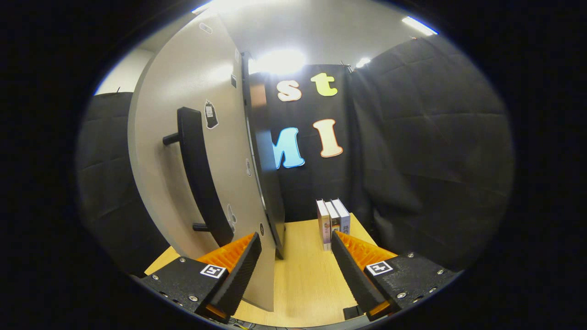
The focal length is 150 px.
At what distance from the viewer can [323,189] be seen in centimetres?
102.4

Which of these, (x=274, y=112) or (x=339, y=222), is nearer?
(x=339, y=222)

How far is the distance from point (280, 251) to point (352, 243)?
21.82 inches

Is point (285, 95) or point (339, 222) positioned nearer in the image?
point (339, 222)

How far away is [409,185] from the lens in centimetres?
74.3

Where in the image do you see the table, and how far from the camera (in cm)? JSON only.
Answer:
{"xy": [298, 279], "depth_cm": 41.3}

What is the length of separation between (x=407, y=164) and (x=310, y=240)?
0.751 metres

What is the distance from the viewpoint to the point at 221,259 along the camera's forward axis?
85 millimetres

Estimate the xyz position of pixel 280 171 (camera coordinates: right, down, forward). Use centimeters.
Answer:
(-11.4, 0.1, 100.9)

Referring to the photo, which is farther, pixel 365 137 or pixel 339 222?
pixel 365 137

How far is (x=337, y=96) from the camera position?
0.968 metres

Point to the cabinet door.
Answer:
(192, 137)

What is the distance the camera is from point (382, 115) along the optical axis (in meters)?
0.823

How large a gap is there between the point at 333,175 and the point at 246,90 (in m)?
0.809

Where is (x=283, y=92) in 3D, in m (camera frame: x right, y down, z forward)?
(-0.107, -0.658, 0.962)

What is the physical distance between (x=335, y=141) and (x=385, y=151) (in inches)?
14.06

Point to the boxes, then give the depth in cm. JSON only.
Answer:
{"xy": [332, 220], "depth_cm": 49.3}

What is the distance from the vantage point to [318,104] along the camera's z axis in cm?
97.2

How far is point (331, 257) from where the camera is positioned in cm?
51.4

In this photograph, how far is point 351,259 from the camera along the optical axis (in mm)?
87
